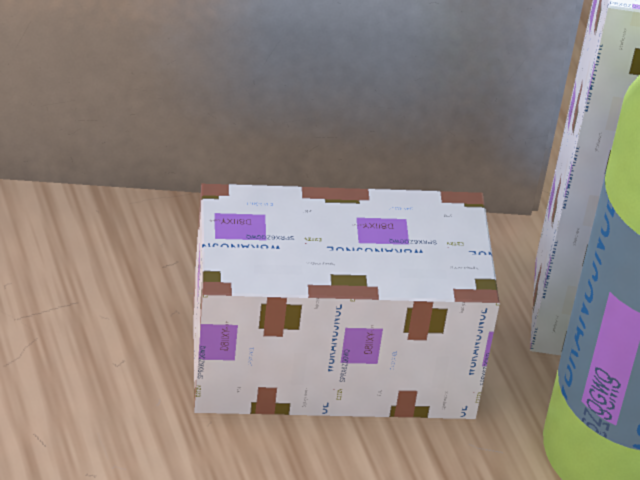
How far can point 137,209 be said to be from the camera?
3.311 ft

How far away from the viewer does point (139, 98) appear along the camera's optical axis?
3.219 feet

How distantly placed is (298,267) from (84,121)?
16.1cm

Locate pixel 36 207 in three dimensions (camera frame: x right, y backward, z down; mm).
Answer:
(-134, -1004, -15)

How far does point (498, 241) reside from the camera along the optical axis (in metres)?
1.015

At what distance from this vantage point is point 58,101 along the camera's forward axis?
98.3 cm

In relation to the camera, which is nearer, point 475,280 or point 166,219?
point 475,280

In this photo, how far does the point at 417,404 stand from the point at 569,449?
7.0 cm

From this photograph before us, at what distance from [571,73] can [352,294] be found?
11.30 inches

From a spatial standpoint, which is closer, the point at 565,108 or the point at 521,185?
the point at 521,185

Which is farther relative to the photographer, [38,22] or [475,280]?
[38,22]

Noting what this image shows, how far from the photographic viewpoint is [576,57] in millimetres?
1124

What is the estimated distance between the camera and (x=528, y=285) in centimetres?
99.5

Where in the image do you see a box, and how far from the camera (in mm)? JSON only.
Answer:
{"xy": [342, 302], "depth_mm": 876}

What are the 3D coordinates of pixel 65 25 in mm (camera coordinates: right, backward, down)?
(-114, -952, -96)

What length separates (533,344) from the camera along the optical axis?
96.0 cm

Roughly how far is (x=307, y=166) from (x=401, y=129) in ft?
0.163

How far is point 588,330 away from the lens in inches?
33.68
